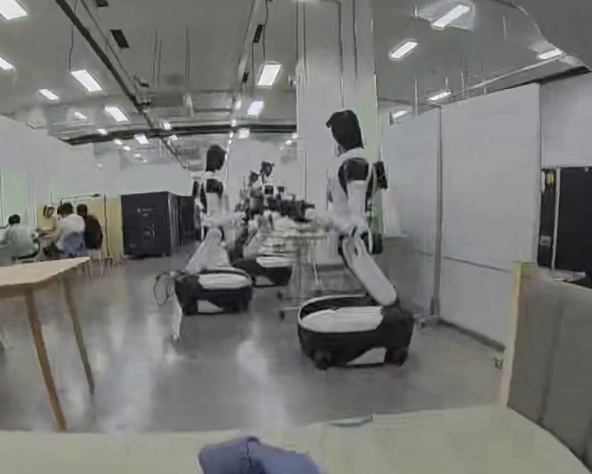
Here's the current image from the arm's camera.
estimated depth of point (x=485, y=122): 2.61 metres.
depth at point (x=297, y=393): 1.99 metres.
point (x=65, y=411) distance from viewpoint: 1.77 metres.
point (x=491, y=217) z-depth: 2.58 metres.
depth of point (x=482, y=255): 2.67 metres.
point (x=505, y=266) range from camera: 2.44 metres.
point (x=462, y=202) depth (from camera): 2.86 metres.
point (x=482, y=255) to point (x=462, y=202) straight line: 0.44 metres.
